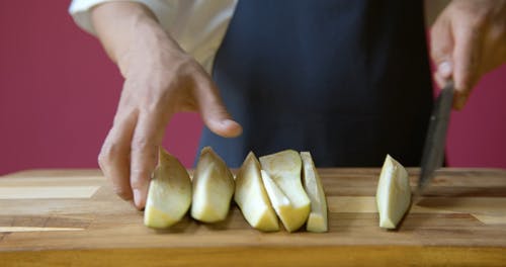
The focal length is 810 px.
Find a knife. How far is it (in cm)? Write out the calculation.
Pixel: (435, 138)
Endpoints: (420, 195), (449, 81)
Size in pixels = sqrt((449 - 420)^2 + (195 - 81)^2) = 118 px
Real size ≈ 12.5 cm
Distance from the camera = focal length * real size / size in pixels = 810 * 12.5 / 118 = 85.8 cm
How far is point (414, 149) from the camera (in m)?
1.06
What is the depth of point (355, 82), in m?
1.03
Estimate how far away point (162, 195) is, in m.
0.74
